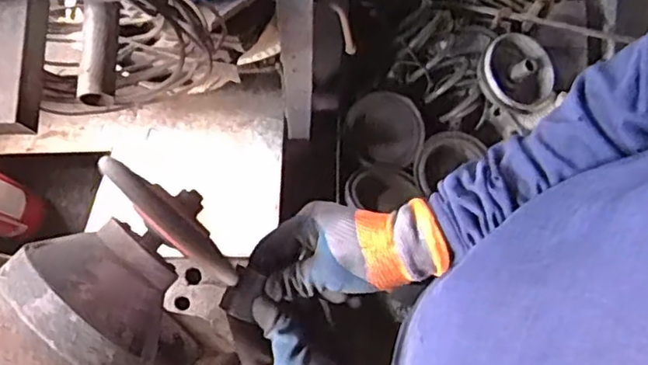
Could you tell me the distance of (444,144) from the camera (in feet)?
4.896

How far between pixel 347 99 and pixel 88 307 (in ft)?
4.140

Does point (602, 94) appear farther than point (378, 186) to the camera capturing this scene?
No

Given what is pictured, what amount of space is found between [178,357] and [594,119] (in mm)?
410

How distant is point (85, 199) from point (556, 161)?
1329 millimetres

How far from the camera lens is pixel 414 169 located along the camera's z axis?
4.802ft

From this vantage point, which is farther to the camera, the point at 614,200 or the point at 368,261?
the point at 368,261

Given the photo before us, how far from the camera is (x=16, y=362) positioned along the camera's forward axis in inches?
15.48

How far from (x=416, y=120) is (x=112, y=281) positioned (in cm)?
117.3

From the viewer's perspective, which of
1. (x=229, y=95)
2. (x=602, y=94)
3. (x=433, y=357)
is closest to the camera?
(x=433, y=357)

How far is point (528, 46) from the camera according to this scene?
4.961 ft

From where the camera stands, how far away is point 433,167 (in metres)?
1.463

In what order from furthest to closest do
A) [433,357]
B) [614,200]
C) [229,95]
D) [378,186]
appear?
1. [229,95]
2. [378,186]
3. [433,357]
4. [614,200]

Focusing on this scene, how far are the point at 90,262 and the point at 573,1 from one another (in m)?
1.541

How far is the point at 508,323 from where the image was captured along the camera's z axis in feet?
1.198

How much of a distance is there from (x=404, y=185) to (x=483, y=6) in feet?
1.628

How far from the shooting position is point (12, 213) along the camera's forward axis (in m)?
1.361

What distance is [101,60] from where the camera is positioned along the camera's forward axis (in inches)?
25.81

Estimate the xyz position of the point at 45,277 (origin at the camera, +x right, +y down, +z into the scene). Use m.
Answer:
(-0.185, 0.063, 0.407)

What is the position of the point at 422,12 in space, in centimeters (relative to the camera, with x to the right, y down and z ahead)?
(23.9, -41.5, 149.2)

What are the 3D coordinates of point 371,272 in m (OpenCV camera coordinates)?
(0.037, 0.070, 0.475)

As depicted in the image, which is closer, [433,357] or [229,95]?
[433,357]

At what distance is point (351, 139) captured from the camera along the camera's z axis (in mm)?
1490
